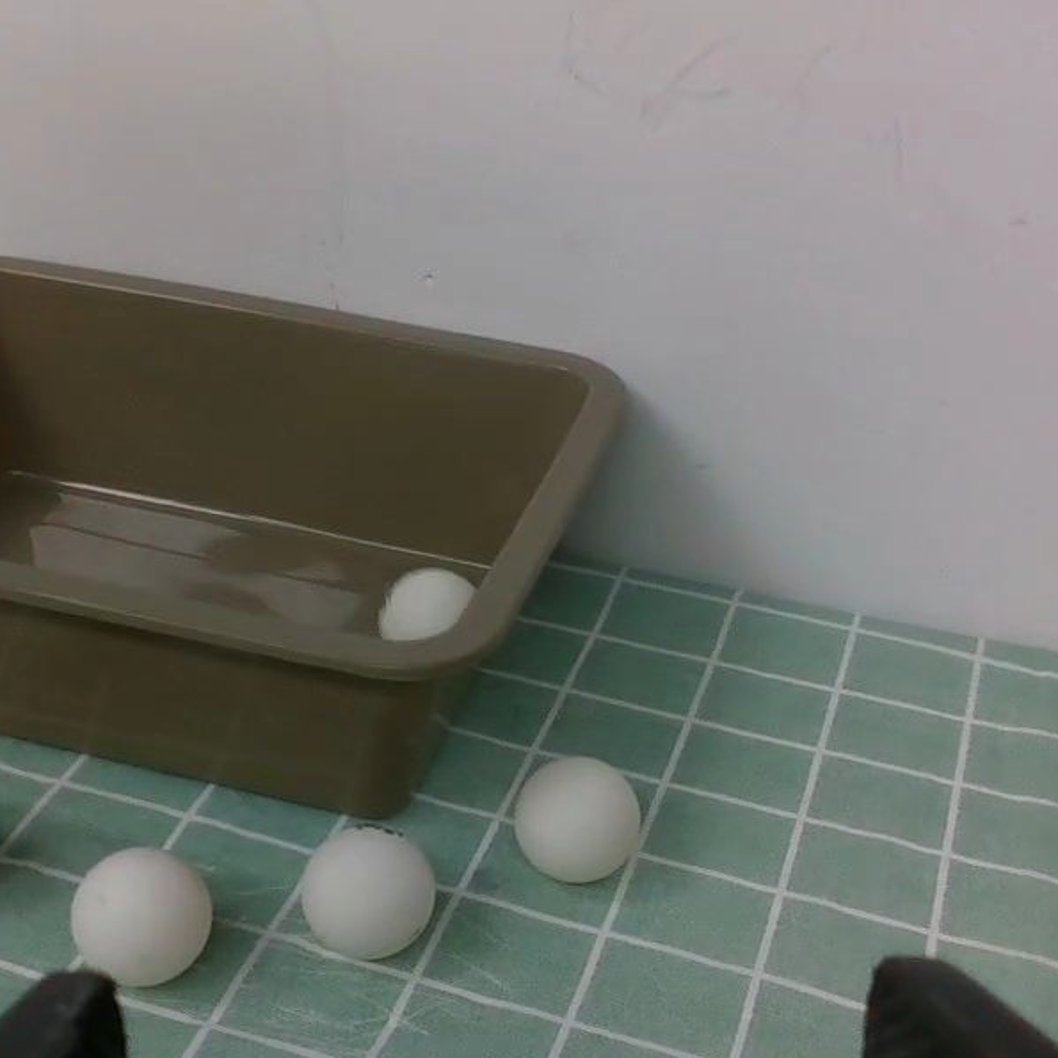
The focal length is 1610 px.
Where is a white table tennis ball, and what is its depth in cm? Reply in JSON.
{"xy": [146, 900], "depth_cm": 45.7}
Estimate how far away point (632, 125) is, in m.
0.584
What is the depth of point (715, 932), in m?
0.503
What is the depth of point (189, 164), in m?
0.650
